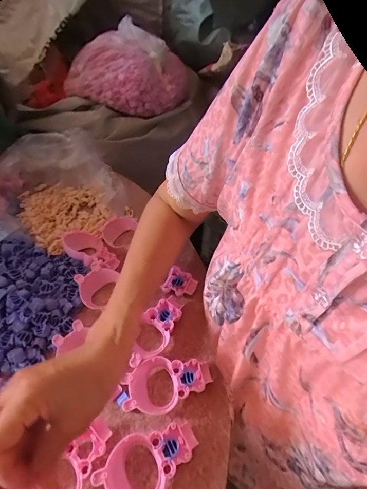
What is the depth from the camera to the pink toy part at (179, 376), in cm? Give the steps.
Opposite edges: (125, 412), (206, 361)
Actual span across the line of sight ≈ 11.3 cm
Apparent span = √((206 - 125)² + (412 - 361)²) = 96 px
Focal length ≈ 290 px
Depth = focal length × actual span / apparent span = 290 × 11.3 / 96 = 34.1 cm
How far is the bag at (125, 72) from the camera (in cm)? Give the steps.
Opposite edges: (64, 81), (187, 81)
Actual span across the line of sight ≈ 30.6 cm
Apparent span = 187 - 64 = 123 px
Depth = focal length × actual span / apparent span = 290 × 30.6 / 123 = 72.1 cm
